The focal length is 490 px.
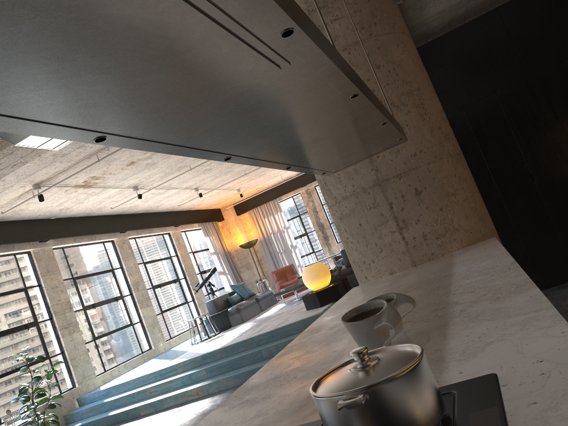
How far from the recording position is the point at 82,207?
926 cm

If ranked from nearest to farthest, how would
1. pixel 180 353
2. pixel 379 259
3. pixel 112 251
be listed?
1. pixel 379 259
2. pixel 180 353
3. pixel 112 251

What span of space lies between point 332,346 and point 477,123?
14.6ft

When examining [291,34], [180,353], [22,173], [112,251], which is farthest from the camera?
[112,251]

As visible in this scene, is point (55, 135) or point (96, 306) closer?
point (55, 135)

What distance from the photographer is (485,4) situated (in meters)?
5.54

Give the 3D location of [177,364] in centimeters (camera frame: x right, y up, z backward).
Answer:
(-166, -237, -767)

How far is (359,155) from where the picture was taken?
2.82 m

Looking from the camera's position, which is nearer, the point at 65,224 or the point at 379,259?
the point at 379,259

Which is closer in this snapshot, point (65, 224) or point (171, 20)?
point (171, 20)

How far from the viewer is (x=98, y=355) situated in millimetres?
9262

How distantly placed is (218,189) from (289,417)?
11.5 metres

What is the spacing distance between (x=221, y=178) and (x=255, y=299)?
290 cm

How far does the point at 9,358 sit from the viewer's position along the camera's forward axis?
7.65 m

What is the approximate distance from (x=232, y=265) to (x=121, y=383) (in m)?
6.95

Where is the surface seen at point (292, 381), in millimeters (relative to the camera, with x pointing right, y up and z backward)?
(26, -505, -1475)

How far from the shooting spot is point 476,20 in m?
5.41

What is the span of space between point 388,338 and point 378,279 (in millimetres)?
2074

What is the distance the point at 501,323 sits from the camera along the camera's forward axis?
4.01 ft

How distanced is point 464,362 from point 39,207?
8.49 m

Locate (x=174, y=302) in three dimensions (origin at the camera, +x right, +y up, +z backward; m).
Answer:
(-2.68, -2.19, -12.03)

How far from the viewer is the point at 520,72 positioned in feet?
17.3

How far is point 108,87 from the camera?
0.88 m
